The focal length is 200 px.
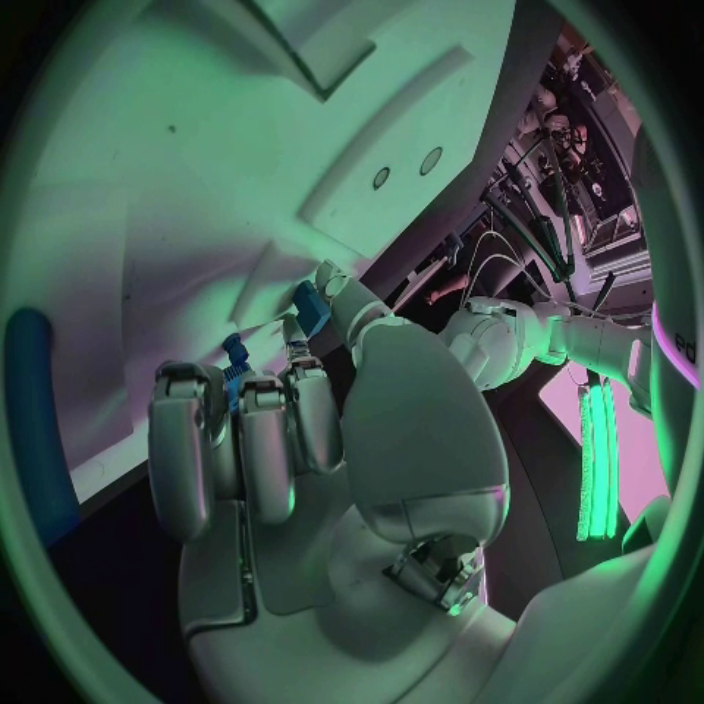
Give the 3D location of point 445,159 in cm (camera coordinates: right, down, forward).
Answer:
(8.2, -12.8, 12.2)

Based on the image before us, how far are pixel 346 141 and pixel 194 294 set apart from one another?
3.35 inches

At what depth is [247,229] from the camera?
70mm

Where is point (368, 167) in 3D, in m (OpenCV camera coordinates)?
(0.011, -0.072, 0.081)

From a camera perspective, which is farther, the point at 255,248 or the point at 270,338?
the point at 270,338

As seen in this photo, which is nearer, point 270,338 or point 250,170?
point 250,170

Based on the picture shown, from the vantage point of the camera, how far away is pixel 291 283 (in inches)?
4.75

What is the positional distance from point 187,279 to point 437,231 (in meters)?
0.43

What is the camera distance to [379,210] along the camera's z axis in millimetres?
124

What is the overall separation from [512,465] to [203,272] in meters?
2.27

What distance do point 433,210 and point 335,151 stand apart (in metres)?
0.23

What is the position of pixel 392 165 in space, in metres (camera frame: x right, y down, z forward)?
(0.026, -0.083, 0.089)

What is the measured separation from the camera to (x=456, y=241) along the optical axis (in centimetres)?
99.1

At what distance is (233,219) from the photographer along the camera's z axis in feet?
0.20

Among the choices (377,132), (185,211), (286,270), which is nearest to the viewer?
(185,211)

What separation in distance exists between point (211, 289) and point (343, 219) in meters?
0.08

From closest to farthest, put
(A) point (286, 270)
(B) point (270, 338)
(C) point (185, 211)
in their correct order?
(C) point (185, 211), (A) point (286, 270), (B) point (270, 338)

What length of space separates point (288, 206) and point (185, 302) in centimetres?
5.8

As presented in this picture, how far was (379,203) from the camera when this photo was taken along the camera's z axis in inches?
4.57

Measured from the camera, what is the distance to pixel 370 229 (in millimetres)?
141

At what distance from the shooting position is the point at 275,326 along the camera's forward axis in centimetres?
16.8

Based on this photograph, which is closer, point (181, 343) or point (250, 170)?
point (250, 170)

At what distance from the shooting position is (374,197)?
0.348 feet
